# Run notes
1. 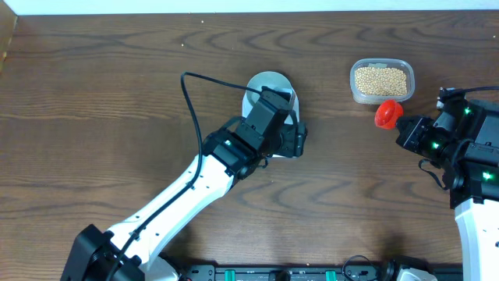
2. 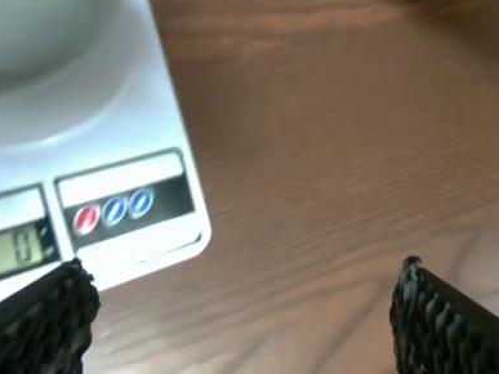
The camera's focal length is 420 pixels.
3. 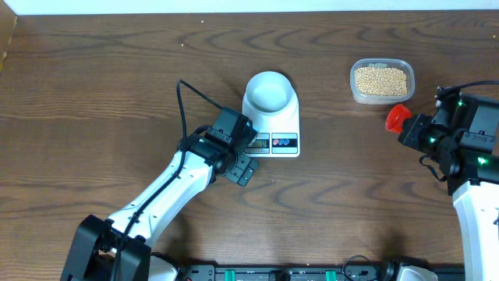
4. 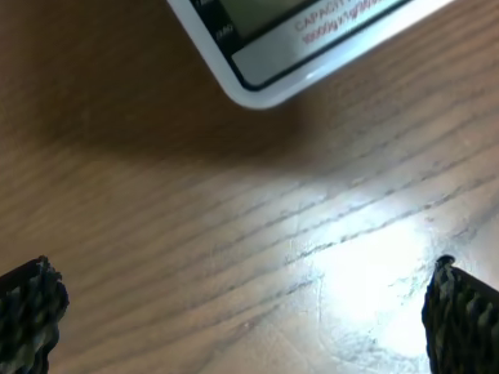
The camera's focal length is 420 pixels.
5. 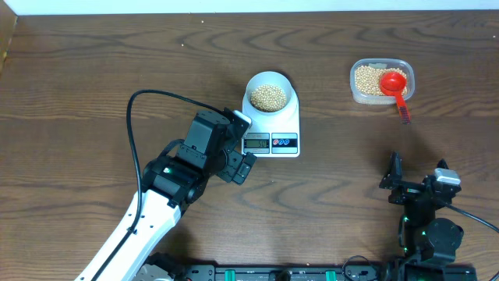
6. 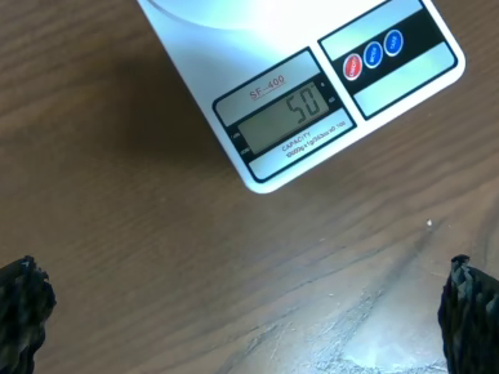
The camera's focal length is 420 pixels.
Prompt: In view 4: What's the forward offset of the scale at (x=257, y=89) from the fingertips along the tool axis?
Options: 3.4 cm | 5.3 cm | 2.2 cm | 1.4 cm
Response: 5.3 cm

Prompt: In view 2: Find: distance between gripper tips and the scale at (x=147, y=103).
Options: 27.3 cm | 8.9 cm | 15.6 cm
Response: 15.6 cm

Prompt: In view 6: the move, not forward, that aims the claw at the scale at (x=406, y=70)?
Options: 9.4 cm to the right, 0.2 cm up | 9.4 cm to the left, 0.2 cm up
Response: 9.4 cm to the right, 0.2 cm up

